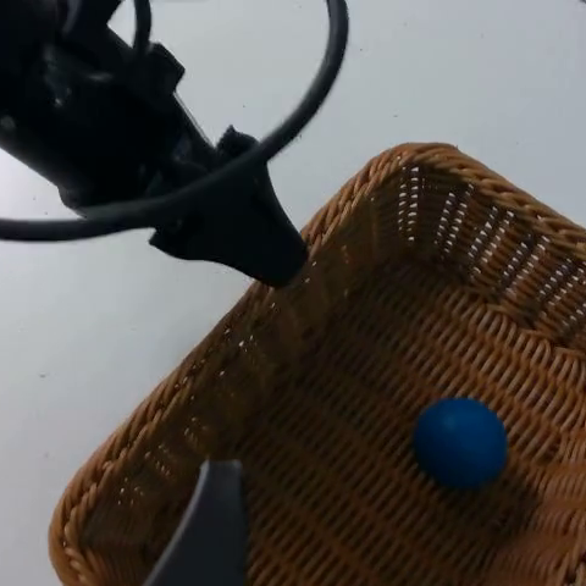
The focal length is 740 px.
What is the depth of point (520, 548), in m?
0.356
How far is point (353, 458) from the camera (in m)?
0.392
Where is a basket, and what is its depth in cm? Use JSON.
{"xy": [443, 286], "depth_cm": 42.9}
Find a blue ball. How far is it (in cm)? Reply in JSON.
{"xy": [460, 438], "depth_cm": 36.3}
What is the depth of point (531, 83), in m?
0.494
